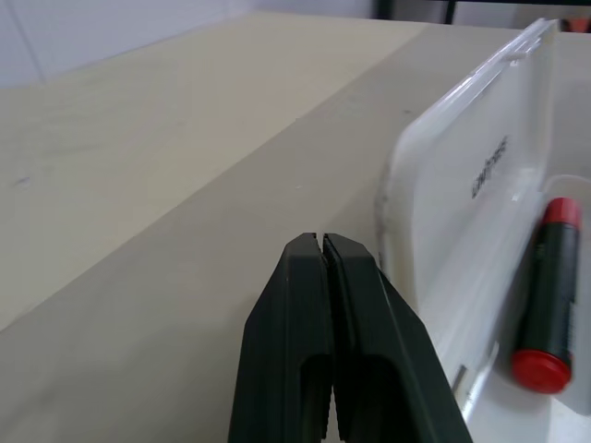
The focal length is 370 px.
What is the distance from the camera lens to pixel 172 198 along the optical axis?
0.240 metres

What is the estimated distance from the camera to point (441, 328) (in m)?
0.131

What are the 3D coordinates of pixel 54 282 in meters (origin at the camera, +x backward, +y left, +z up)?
(-0.182, 0.122, -0.030)

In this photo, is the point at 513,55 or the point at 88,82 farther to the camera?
the point at 88,82

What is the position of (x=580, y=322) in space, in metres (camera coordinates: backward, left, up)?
(-0.149, -0.119, -0.042)

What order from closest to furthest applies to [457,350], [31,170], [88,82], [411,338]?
[411,338]
[457,350]
[31,170]
[88,82]

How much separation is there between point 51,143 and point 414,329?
0.355 meters

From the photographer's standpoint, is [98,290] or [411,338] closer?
[411,338]

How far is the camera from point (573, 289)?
0.146 metres

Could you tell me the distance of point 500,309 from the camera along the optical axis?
15.0cm

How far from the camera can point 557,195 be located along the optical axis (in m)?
0.213

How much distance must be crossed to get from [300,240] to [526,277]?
0.133 meters

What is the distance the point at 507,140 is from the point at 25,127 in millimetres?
401

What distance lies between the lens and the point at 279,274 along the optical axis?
2.90 inches

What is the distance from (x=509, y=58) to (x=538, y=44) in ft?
0.165

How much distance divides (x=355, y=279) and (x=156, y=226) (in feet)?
0.577

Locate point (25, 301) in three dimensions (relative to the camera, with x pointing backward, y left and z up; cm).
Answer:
(-17.2, 12.9, -3.8)

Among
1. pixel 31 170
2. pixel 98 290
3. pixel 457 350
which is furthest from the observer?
pixel 31 170

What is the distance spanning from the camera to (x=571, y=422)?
11.8 cm

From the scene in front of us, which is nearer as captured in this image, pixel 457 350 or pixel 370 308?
pixel 370 308

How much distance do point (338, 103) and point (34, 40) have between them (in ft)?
1.245

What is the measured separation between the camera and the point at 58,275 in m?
0.186

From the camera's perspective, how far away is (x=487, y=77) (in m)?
0.121
